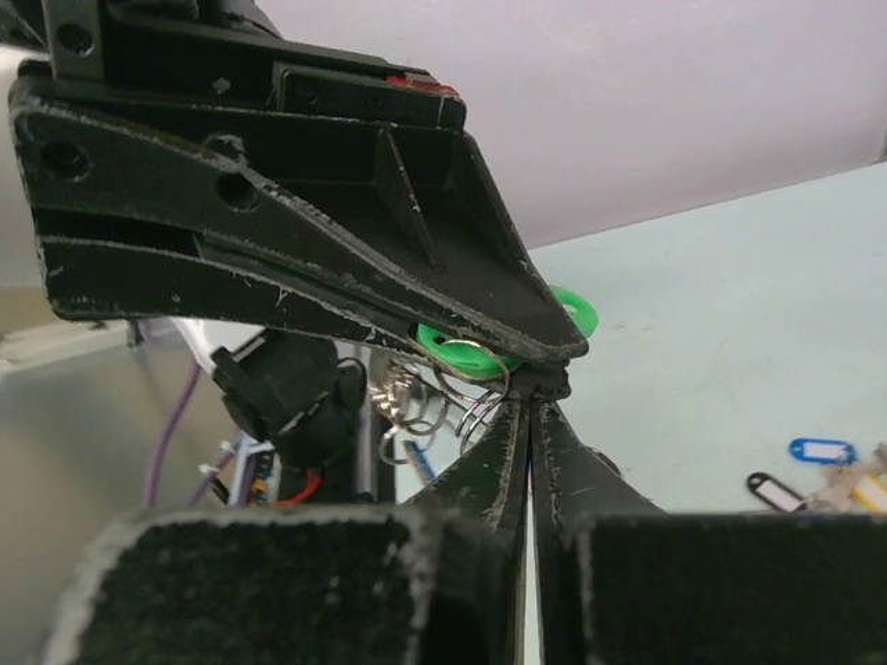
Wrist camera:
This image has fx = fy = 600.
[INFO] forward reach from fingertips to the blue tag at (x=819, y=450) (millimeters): 147
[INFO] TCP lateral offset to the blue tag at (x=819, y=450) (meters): 0.23 to the right
